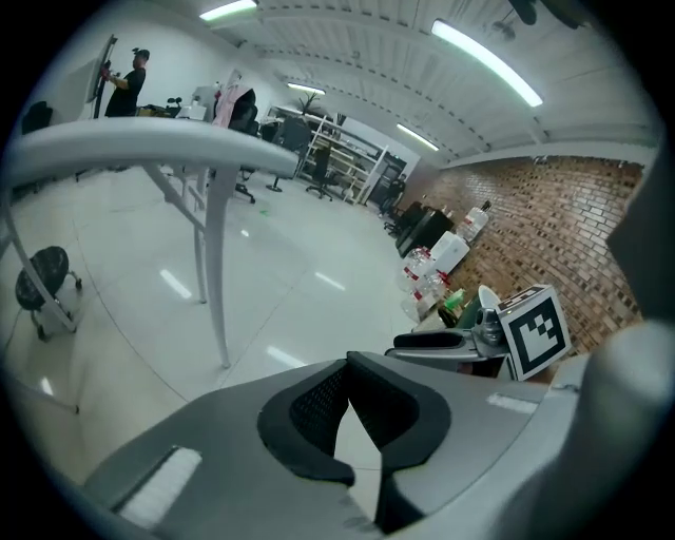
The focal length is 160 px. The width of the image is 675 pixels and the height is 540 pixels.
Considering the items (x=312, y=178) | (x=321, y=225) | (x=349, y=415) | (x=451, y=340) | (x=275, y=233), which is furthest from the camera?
(x=312, y=178)

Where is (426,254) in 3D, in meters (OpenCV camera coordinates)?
(0.922, -0.179, 1.560)

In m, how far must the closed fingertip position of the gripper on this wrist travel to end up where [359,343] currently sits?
0.872

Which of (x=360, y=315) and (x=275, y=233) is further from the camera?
(x=275, y=233)

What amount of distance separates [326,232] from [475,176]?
277.5 cm

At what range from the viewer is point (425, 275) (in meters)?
1.571

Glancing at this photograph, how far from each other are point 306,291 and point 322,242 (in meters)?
0.792

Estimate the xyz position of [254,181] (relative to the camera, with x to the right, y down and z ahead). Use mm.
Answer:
(-1415, -1495, 2256)

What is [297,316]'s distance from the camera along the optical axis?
0.833 m

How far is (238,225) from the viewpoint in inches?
47.11

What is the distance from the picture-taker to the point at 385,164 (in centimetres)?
429.7

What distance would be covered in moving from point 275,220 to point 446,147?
4.467 meters

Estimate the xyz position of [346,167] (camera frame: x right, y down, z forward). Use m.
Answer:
(0.172, -2.692, 3.657)

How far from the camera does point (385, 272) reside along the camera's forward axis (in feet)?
6.079

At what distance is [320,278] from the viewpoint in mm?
1176

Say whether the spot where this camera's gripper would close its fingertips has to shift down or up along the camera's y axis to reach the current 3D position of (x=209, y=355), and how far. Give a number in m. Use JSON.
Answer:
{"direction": "down", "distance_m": 0.276}

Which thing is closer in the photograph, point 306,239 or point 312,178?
point 306,239

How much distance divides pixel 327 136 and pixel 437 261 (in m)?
4.042

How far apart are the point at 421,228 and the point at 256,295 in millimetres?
2469

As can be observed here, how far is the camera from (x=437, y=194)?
3.235 meters

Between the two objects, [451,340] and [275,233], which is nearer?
[451,340]

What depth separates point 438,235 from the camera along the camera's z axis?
225.2 cm

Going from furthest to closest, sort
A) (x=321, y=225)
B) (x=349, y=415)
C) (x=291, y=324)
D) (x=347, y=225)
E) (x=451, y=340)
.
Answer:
1. (x=347, y=225)
2. (x=321, y=225)
3. (x=291, y=324)
4. (x=349, y=415)
5. (x=451, y=340)

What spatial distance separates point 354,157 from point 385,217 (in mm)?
1891

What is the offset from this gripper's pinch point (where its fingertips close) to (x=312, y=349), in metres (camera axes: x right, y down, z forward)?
(-0.141, 0.331, 0.618)

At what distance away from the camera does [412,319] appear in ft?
4.481

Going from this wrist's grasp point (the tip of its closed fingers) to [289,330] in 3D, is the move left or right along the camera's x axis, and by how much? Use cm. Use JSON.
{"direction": "left", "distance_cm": 25.9}
